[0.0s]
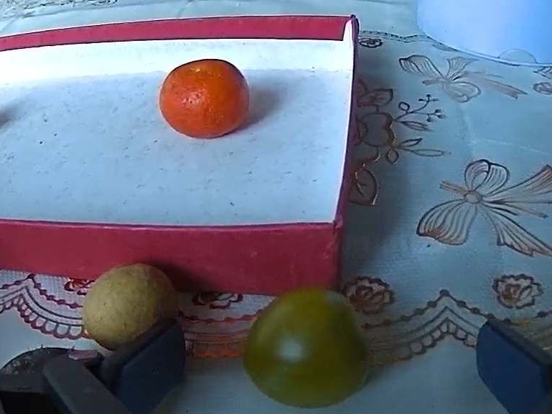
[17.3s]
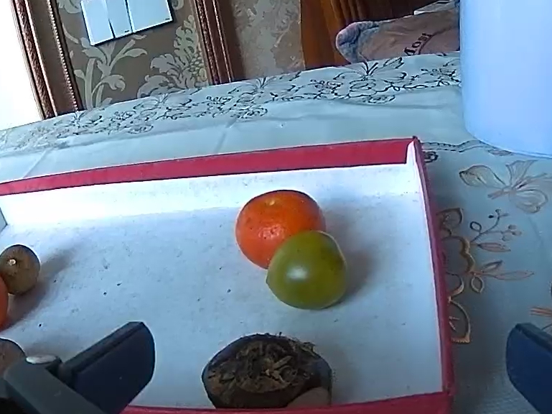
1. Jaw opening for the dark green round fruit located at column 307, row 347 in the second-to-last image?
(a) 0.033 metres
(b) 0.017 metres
a
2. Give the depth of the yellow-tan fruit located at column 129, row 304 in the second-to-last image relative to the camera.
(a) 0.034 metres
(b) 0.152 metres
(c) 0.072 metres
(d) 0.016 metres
b
